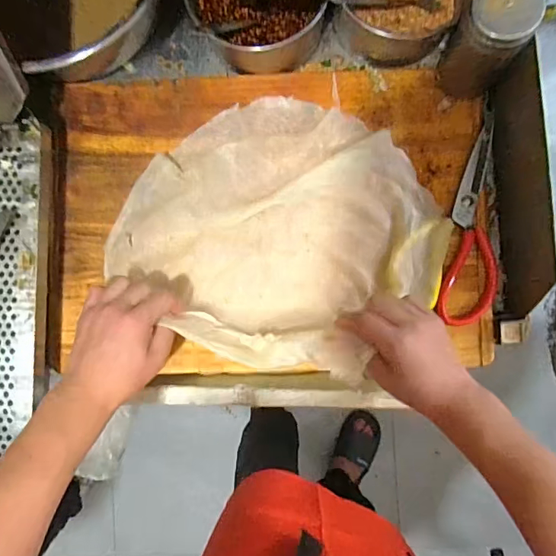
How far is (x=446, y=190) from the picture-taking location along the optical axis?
0.509 metres

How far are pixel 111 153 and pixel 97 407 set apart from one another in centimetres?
28.5

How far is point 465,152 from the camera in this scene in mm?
507

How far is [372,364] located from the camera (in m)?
0.438

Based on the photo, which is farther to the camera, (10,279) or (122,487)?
(122,487)

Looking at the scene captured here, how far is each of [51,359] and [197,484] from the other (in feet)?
3.291

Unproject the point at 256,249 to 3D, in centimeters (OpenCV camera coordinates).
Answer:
(-2.4, -3.2, 51.1)

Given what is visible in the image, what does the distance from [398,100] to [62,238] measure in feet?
1.351

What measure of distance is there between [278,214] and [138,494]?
1.127 meters

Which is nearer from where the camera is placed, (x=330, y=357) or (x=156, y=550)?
(x=330, y=357)

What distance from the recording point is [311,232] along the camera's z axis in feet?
1.679

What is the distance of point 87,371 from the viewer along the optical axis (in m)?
0.400

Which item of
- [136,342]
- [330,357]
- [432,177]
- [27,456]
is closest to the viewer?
[27,456]

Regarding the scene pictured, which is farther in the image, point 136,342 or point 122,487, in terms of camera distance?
point 122,487

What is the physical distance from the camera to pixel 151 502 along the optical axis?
131.6 cm

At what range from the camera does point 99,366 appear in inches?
15.89

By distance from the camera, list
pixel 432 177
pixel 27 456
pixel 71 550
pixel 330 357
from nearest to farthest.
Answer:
pixel 27 456 → pixel 330 357 → pixel 432 177 → pixel 71 550

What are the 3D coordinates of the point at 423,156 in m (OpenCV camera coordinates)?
(0.161, -0.135, 0.515)

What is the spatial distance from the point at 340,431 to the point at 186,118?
97.7 centimetres

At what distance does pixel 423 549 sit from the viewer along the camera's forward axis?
1.271 meters

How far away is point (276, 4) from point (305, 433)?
3.223ft

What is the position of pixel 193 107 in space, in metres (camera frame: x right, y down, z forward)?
(-0.096, -0.194, 0.521)

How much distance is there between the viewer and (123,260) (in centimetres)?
51.2
